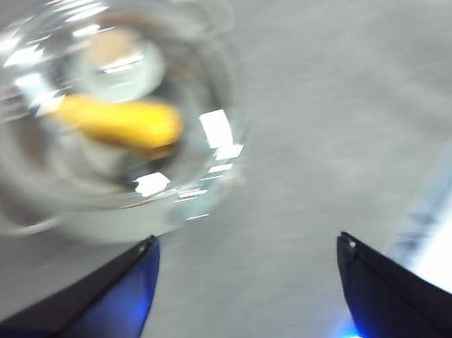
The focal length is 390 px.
Question: For someone looking through this camera's viewfinder, is the pot at pixel 103,211 on their left or right?
A. left B. right
Answer: A

Question: If the yellow corn at pixel 121,122 were pushed directly away from the centre of the photo, which way would it move in the image, left or right?
A. right B. left
Answer: B

